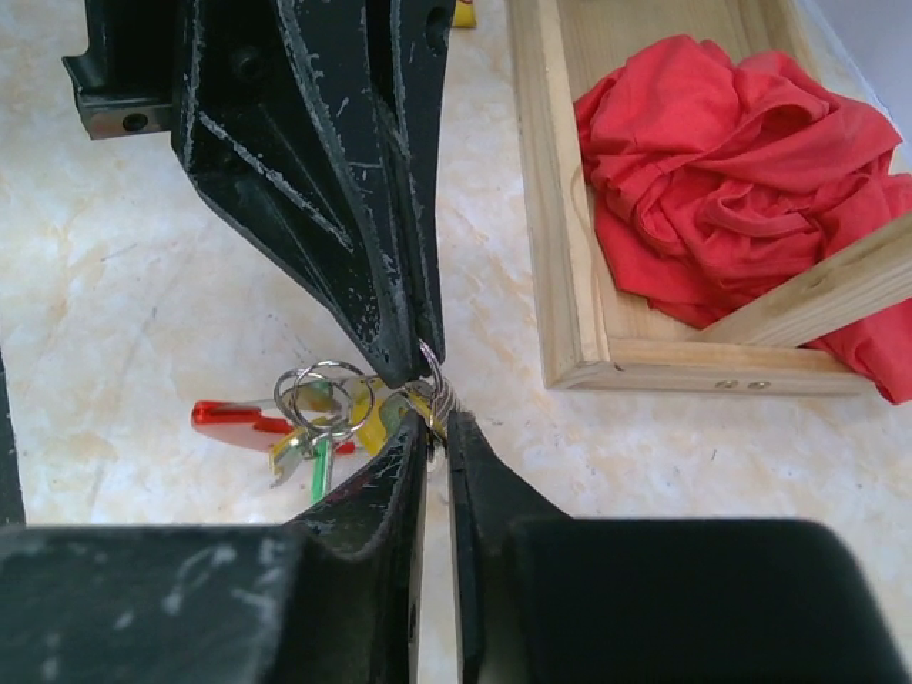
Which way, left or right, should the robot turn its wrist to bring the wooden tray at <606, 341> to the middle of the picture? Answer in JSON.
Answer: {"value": "right"}
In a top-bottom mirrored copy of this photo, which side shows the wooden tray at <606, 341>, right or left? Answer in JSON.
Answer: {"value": "right"}
